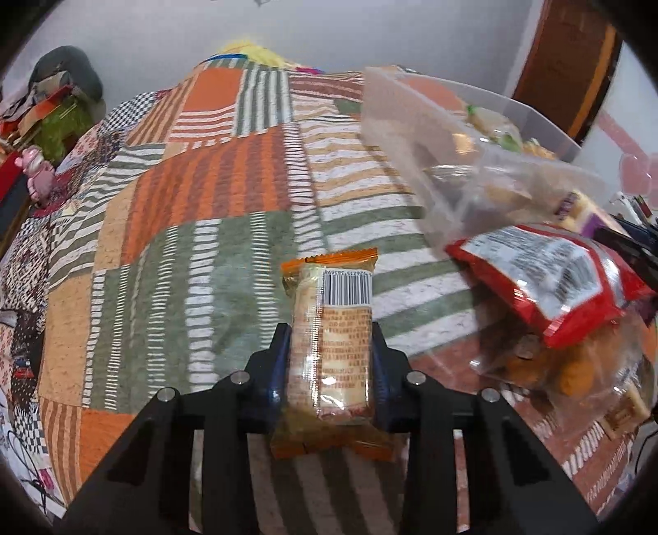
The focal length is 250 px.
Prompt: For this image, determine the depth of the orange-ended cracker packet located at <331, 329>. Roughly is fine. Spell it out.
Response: ten centimetres

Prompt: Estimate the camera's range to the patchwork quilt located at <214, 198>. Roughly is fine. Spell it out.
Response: seventeen centimetres

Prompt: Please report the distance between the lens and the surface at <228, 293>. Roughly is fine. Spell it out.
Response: fourteen centimetres

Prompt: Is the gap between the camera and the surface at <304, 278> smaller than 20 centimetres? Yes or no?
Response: yes

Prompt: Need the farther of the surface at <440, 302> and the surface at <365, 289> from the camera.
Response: the surface at <440, 302>

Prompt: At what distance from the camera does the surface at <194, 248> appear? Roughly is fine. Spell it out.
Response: fifteen centimetres

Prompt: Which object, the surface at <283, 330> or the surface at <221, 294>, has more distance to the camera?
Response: the surface at <221, 294>

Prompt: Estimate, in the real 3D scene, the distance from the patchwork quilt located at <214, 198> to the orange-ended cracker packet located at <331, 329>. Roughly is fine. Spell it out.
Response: fourteen centimetres

